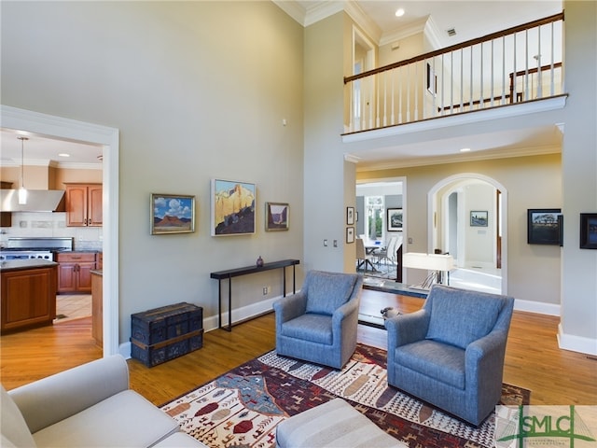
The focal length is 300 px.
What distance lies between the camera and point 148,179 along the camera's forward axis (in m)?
3.48

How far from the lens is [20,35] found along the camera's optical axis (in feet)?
8.45

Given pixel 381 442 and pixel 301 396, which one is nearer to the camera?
pixel 381 442

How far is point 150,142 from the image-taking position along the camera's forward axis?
11.5 ft

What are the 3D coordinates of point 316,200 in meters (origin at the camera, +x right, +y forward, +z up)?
(0.34, 5.62, 0.45)

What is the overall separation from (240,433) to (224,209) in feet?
9.25

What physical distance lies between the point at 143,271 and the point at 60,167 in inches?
220

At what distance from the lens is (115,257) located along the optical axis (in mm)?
3162

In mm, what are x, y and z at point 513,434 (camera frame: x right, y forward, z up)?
(1512, 2102, -1479)

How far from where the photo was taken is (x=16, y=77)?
2.57 metres

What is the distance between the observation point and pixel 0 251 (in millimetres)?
6414

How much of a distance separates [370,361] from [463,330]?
106cm

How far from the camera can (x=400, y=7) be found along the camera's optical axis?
5688 mm

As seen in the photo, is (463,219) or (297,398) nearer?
(297,398)

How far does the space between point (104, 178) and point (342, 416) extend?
3165 mm

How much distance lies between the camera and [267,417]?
2.32 meters

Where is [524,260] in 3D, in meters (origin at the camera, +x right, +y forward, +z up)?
(3.92, 5.17, -0.64)

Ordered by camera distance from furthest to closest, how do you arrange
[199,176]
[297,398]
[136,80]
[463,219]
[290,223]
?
[463,219]
[290,223]
[199,176]
[136,80]
[297,398]

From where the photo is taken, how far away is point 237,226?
4.50 meters

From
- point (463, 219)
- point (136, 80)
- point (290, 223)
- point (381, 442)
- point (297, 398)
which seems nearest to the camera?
point (381, 442)

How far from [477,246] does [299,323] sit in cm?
920

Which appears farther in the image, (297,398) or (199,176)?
(199,176)

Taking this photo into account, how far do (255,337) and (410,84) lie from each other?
571 centimetres
